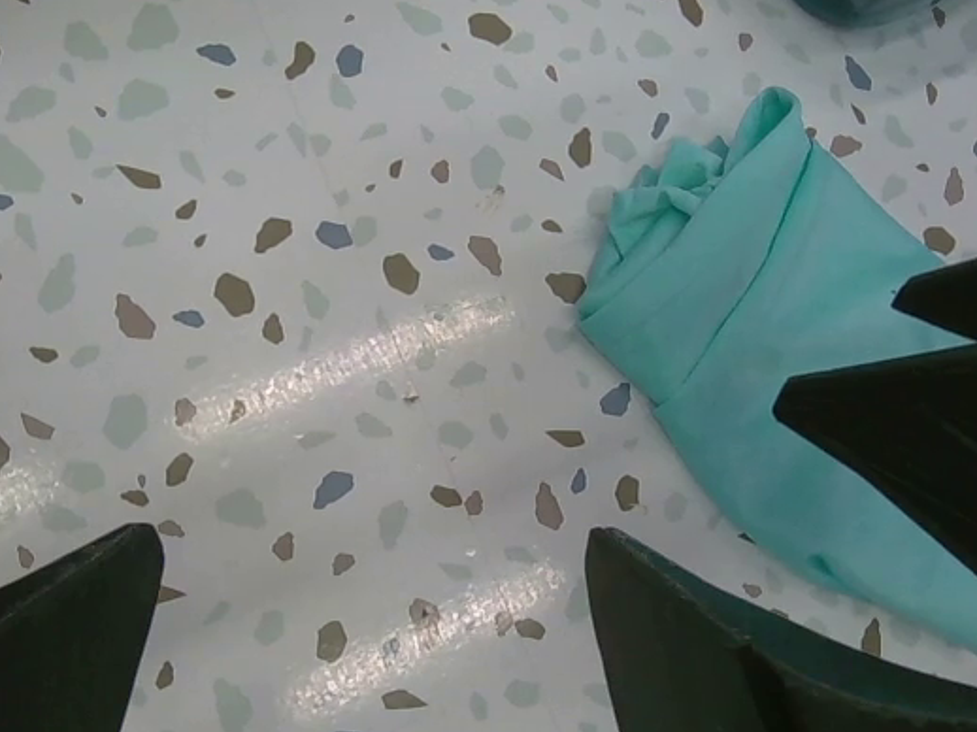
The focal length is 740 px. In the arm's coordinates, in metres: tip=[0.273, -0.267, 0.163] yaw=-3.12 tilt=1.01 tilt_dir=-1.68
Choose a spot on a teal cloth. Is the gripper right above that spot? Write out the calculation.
Teal cloth: pixel (749, 266)
Where the gripper would land: (306, 540)
Gap right in the image ≈ 0.189 m
Gap up in the image ≈ 0.119 m
Image right, in the arm's axes = (cos(yaw), sin(yaw)) = (cos(-3.12), sin(-3.12)) = (-1.000, -0.022)
Image up, in the arm's axes = (-sin(yaw), cos(yaw)) = (0.022, -1.000)
Move = gap right · image right + gap up · image up = 0.189 · (-1.000, -0.022) + 0.119 · (0.022, -1.000) = (-0.186, -0.123) m
Target = tip + move = (0.273, -0.267) + (-0.186, -0.123) = (0.087, -0.390) m
Distance to move = √((-0.186)² + (-0.123)²) = 0.223 m
Lined up (within 0.02 m)? 0.223 ≥ 0.02, so no
